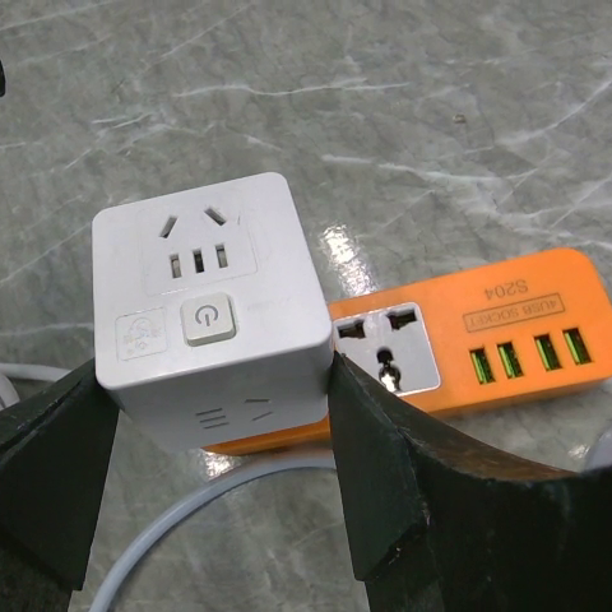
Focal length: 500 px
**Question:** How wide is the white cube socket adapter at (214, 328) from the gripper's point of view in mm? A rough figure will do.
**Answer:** 58

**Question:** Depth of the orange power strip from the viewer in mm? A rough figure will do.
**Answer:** 176

